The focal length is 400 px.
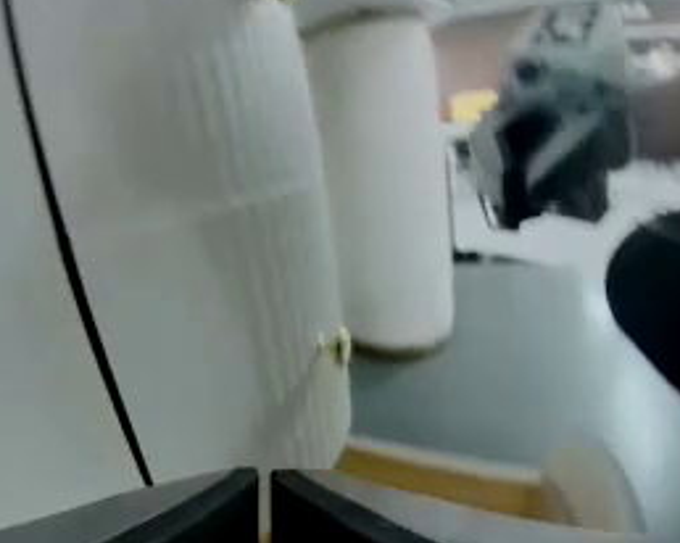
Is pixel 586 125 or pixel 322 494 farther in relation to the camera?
pixel 586 125

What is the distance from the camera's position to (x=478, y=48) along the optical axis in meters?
6.037

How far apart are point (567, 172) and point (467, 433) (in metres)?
0.622

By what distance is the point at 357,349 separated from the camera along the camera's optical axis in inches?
40.78

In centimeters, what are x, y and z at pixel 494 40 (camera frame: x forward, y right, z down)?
(591.8, 259.4, -366.0)

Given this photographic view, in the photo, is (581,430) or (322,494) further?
(581,430)

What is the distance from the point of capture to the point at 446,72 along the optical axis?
625.1 centimetres

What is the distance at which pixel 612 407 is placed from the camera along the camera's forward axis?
2.356ft

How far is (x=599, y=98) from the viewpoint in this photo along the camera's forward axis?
0.256 metres

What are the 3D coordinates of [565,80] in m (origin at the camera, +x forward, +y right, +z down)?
(0.269, 0.170, -0.138)

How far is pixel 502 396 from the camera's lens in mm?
820

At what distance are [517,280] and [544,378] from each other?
642mm

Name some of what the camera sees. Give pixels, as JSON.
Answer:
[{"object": "cabinet", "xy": [141, 130]}]

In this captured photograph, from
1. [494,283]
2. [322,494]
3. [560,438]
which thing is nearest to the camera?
[322,494]

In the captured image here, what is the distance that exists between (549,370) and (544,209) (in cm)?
78.6

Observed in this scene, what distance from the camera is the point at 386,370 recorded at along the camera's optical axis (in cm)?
97.7

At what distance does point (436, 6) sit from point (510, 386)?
32.03 inches

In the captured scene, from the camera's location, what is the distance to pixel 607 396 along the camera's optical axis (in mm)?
748
